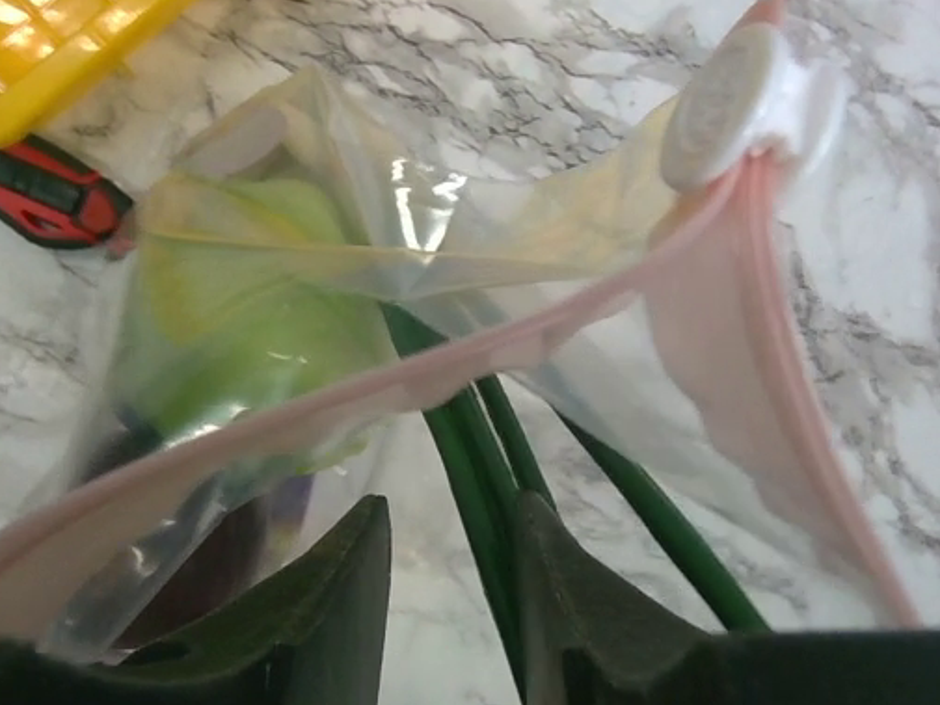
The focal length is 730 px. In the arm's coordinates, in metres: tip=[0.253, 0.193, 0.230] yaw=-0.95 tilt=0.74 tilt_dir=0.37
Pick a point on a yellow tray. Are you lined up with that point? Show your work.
Yellow tray: at (47, 26)
Going straight down, the gripper lands at: (369, 384)
Error right in the picture ~ -0.128 m
Error up in the picture ~ 0.154 m
Picture right, in the arm's axes = (cos(yaw), sin(yaw)) = (cos(-0.95), sin(-0.95)) = (0.582, -0.813)
Picture up, in the arm's axes = (-sin(yaw), cos(yaw)) = (0.813, 0.582)
Move = error right * picture right + error up * picture up = -0.128 * (0.582, -0.813) + 0.154 * (0.813, 0.582) = (0.051, 0.194) m
New position = tip + move = (0.253, 0.193) + (0.051, 0.194) = (0.304, 0.387) m
Length of the move = sqrt(0.051**2 + 0.194**2) = 0.201 m
Lined up (within 0.02 m)? 0.201 >= 0.02, so no
